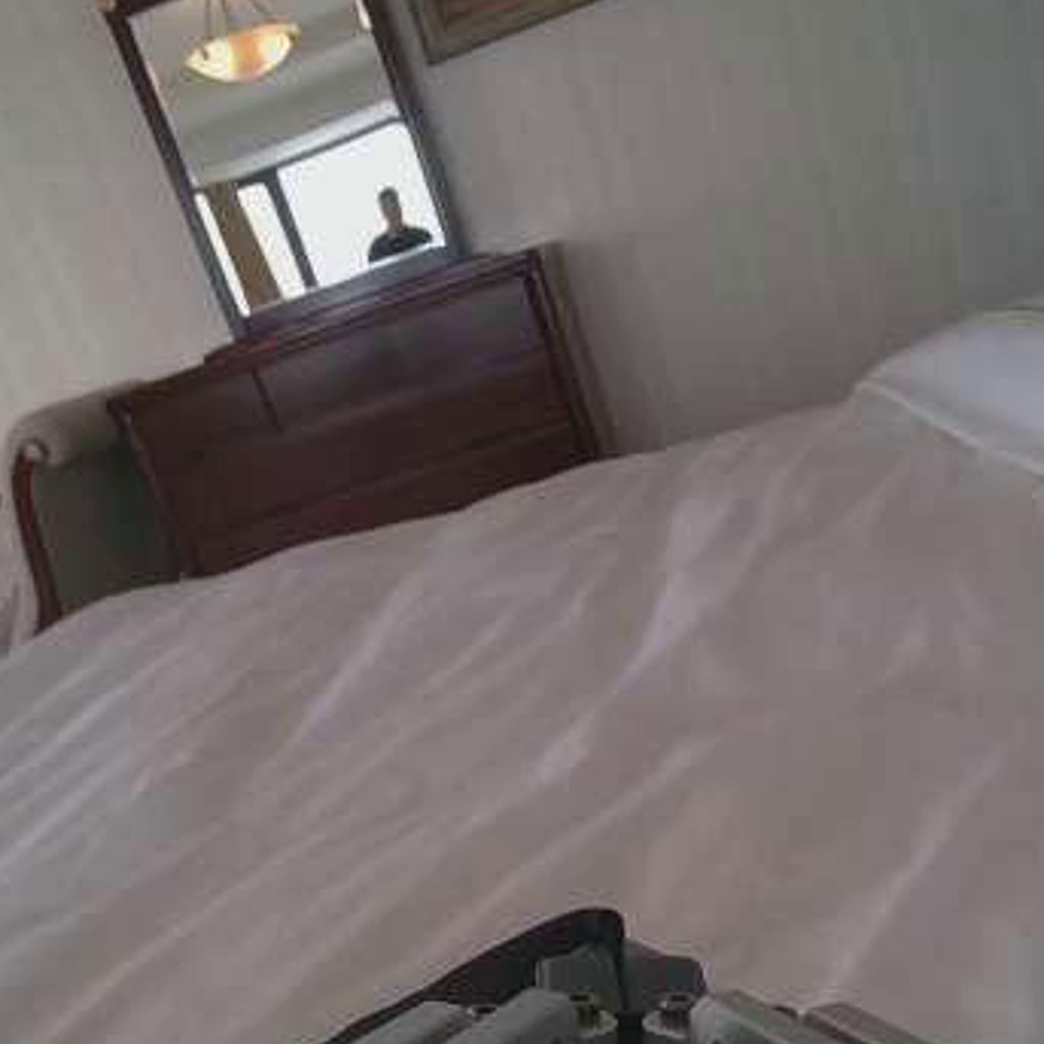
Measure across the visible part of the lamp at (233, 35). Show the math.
Physical size ≈ 21.2 cm
Edge pixels: (205, 21), (282, 59)
Size in the image = √((282 − 205)² + (59 − 21)²) = 86 px
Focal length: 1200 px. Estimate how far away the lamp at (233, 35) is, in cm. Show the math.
Distance = focal length × physical size ÷ size in the image = 1200 × 21.2 ÷ 86 = 295.8 cm
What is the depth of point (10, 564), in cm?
328.4
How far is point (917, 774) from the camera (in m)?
0.535
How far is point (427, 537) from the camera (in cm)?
138.4
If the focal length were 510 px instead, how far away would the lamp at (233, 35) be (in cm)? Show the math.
Distance = focal length × physical size ÷ size in the image = 510 × 21.2 ÷ 86 = 125.7 cm
